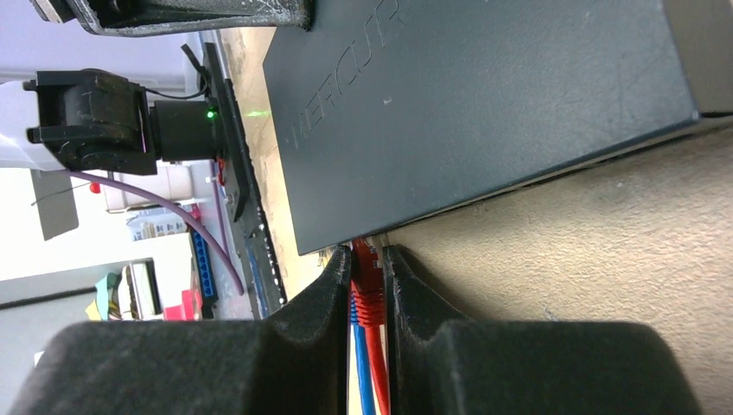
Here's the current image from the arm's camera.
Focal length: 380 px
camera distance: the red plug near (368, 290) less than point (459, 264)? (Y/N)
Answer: N.
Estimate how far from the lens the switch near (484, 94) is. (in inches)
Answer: Roughly 2.7 in.
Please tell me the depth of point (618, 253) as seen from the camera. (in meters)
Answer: Roughly 0.077 m.
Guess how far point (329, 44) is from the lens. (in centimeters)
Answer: Roughly 12.4 cm.
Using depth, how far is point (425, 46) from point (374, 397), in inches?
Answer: Roughly 4.9 in.
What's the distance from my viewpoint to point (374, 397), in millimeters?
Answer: Roughly 145 mm.
